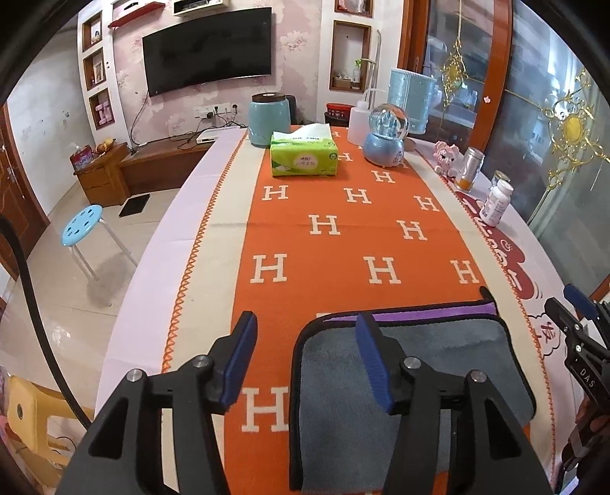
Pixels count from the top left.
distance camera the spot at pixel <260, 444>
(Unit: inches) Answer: That's 6.4 inches.
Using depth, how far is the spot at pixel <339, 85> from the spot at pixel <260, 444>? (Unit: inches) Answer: I get 81.0 inches.
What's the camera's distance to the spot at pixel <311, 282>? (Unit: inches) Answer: The spot at pixel <311, 282> sits about 11.4 inches away.
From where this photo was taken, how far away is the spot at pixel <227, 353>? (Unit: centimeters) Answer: Its depth is about 8.2 centimeters.
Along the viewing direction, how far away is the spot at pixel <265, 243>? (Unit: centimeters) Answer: It's about 33.0 centimeters away.
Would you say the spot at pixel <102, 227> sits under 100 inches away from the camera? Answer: yes
